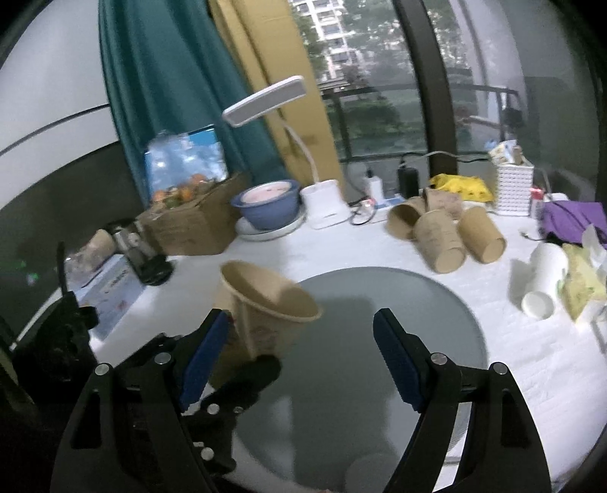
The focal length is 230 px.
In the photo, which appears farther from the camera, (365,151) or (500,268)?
(365,151)

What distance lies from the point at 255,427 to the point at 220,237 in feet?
1.407

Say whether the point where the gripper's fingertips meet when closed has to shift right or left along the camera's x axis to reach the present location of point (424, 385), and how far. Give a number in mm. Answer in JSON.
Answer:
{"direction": "right", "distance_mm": 41}

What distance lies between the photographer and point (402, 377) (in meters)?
0.074

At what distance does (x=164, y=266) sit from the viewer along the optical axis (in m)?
0.484

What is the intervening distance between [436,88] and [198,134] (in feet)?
2.121

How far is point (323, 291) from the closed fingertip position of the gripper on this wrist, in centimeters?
22.8

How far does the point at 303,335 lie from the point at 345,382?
8.9cm

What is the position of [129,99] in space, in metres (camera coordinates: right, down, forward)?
(-0.512, -0.449, 0.450)

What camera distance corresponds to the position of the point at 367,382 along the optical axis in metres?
0.211

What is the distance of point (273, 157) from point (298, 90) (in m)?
0.244

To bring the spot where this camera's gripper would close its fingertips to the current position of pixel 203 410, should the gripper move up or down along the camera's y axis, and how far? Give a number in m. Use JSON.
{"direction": "down", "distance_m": 0.049}

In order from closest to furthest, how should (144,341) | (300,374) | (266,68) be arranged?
(300,374), (144,341), (266,68)

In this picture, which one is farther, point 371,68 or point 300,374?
point 371,68

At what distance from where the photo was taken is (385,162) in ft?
2.010

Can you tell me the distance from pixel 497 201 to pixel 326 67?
1.789 ft

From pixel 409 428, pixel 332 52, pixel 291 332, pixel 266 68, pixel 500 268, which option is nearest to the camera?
pixel 291 332

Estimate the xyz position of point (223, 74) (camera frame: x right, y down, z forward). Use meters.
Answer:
(-0.181, -0.411, 0.418)

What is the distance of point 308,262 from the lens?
1.412ft

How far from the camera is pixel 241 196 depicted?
56.8cm

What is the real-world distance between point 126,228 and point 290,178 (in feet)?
1.424

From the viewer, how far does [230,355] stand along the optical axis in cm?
12.9

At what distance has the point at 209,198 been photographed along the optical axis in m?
0.496

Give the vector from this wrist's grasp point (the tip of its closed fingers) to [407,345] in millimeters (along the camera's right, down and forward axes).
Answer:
(41, 1, -49)

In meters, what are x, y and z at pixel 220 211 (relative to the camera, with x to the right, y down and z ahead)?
(-0.191, -0.090, 0.532)

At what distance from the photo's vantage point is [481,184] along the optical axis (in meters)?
0.393

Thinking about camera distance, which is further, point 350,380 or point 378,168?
point 378,168
